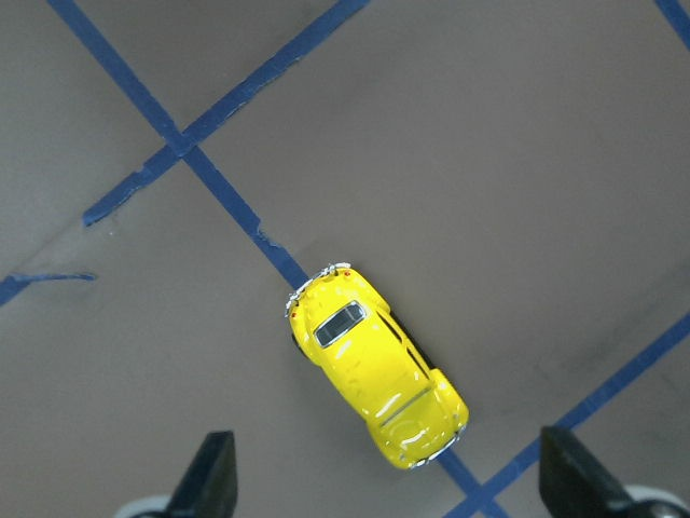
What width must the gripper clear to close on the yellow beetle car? Maybe 44 mm.
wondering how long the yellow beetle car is I'd put the yellow beetle car at 109 mm.
